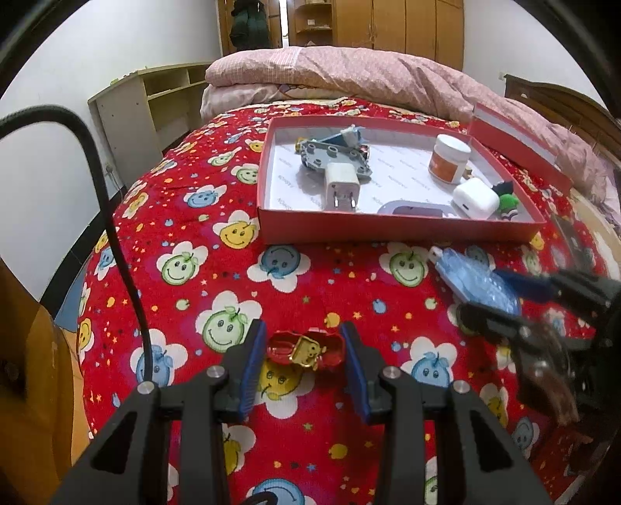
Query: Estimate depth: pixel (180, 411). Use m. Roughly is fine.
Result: 0.06 m
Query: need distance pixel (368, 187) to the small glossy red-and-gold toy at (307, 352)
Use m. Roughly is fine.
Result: 0.15 m
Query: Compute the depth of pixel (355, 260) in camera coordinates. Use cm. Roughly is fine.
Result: 16 cm
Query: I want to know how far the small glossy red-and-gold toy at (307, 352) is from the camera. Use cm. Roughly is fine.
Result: 11 cm
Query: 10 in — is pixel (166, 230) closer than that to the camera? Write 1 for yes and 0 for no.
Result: 1
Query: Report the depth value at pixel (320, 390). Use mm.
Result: 112 mm
